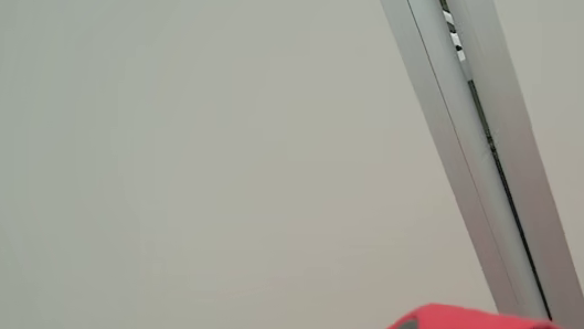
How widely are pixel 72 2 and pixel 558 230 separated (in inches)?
17.71

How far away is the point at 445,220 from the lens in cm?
43.8

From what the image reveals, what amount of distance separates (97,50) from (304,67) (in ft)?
0.61

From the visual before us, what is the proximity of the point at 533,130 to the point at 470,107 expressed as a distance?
0.166ft

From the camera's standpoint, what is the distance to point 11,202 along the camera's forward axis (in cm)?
62.6

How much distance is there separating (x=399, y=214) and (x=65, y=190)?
0.33 metres

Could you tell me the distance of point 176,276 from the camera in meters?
0.58

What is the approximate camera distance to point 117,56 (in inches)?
21.42

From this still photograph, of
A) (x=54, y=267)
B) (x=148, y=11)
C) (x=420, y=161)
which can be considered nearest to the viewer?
(x=420, y=161)

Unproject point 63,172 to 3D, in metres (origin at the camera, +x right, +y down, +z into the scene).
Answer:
(-0.214, 0.013, 0.596)

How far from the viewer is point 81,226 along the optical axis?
1.981ft

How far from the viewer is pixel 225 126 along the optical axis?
0.54 m

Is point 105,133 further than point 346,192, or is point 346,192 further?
point 105,133

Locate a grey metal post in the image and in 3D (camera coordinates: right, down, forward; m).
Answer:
[473, 123], at (0.135, -0.034, 0.410)

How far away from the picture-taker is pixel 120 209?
58.0cm

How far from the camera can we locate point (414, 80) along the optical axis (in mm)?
431

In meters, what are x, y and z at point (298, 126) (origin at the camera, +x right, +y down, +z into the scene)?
(0.007, -0.032, 0.499)

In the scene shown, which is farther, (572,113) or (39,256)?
(39,256)
